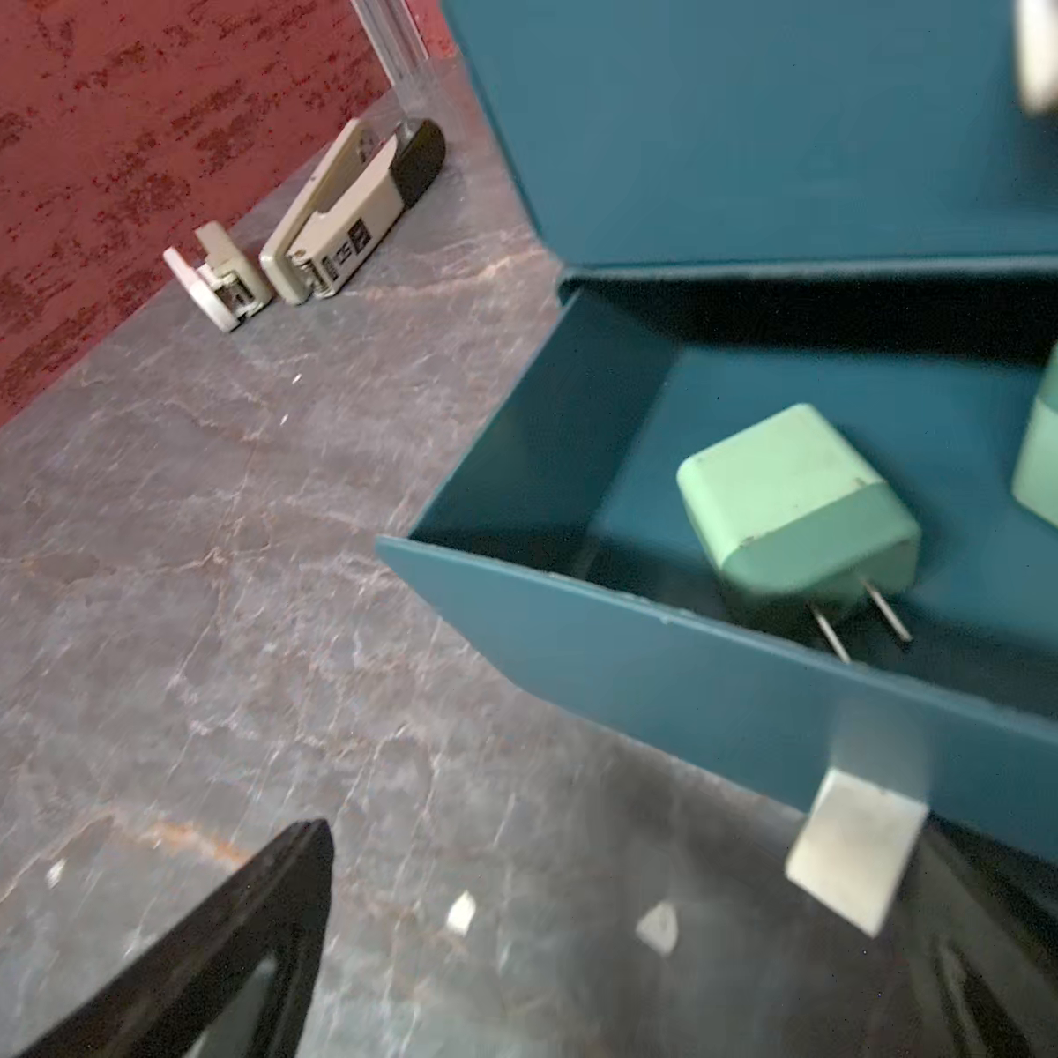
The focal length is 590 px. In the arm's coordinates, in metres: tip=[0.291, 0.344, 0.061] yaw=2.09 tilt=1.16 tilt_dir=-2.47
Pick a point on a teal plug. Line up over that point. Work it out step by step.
Teal plug: pixel (803, 523)
Where the gripper would land: (675, 903)
Gap right in the picture ≈ 0.042 m
Gap up in the picture ≈ 0.062 m
Picture right, in the arm's axes = (cos(yaw), sin(yaw)) = (cos(2.09), sin(2.09)) = (-0.496, 0.868)
Picture up, in the arm's axes = (-sin(yaw), cos(yaw)) = (-0.868, -0.496)
Move = gap right · picture right + gap up · picture up = 0.042 · (-0.496, 0.868) + 0.062 · (-0.868, -0.496) = (-0.075, 0.006) m
New position = tip + move = (0.291, 0.344) + (-0.075, 0.006) = (0.216, 0.350) m
Length of the move = √((-0.075)² + 0.006²) = 0.075 m
Lined up before the move (within 0.02 m)? 0.075 ≥ 0.02, so no
